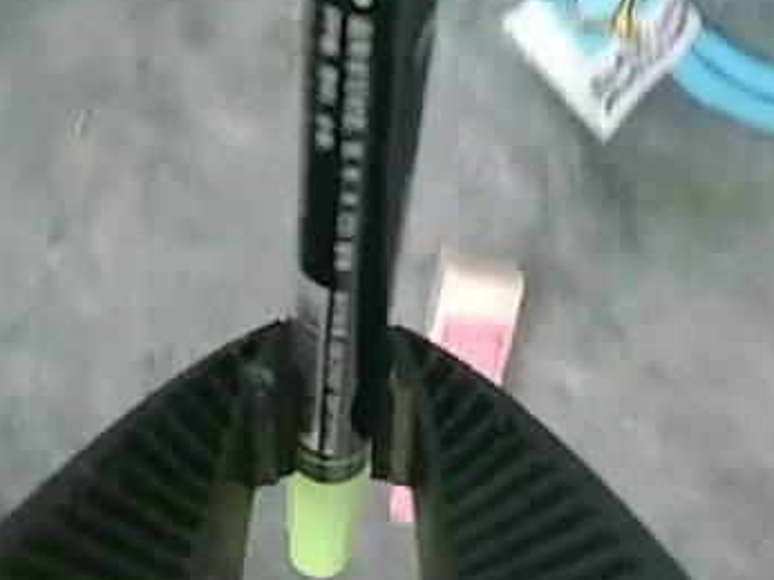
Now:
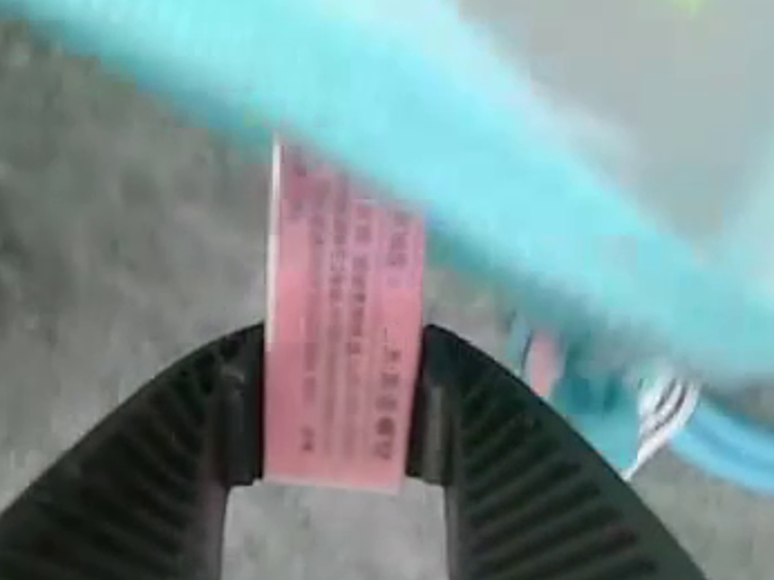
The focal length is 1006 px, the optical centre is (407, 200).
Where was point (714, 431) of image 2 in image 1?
[717, 61]
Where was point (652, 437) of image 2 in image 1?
[656, 63]
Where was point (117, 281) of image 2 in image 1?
out of view
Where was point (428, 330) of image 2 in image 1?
on the gripper
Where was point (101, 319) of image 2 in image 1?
out of view
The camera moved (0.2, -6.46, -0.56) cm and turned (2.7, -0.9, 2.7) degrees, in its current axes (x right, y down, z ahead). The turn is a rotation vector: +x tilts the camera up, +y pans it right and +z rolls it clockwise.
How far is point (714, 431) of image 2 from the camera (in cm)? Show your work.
In image 1: (717, 61)
Lens distortion: small
Corrected for the turn = (717, 61) rotated by (-2.7, 0.9, -2.7) degrees = (727, 94)
Parallax in y = 94 − 431 = -337 px
Pixels from centre = 94 − 200 = -106 px
Depth = (focal length × move down − pixels from centre × move ahead) ÷ parallax = (1006 × (-6.46) − (-106) × (-0.56)) ÷ (-337) = (-6498.76 − 59.36) ÷ (-337) = -6558.12 ÷ (-337) = 19.5 cm
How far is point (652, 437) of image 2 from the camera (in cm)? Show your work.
In image 1: (656, 63)
Lens distortion: small
Corrected for the turn = (656, 63) rotated by (-2.7, 0.9, -2.7) degrees = (666, 99)
Parallax in y = 99 − 437 = -338 px
Pixels from centre = 99 − 200 = -101 px
Depth = (focal length × move down − pixels from centre × move ahead) ÷ parallax = (1006 × (-6.46) − (-101) × (-0.56)) ÷ (-338) = (-6498.76 − 56.56) ÷ (-338) = -6555.32 ÷ (-338) = 19.4 cm
